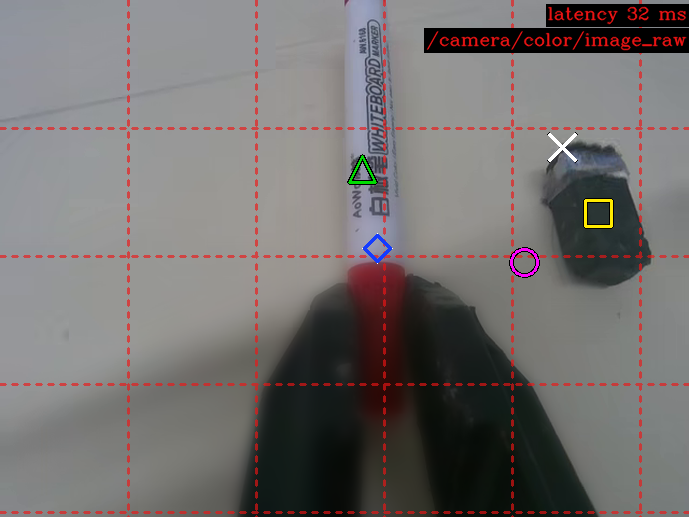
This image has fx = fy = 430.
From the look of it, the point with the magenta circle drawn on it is 4 inches from the camera.
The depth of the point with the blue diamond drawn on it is 4 inches.
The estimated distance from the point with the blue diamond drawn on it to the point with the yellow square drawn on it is 2 inches.
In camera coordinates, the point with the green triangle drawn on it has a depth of 4 inches.
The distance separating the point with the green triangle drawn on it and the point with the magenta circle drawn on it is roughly 2 inches.
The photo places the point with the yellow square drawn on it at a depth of 4 inches.
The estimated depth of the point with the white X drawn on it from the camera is 5 inches.
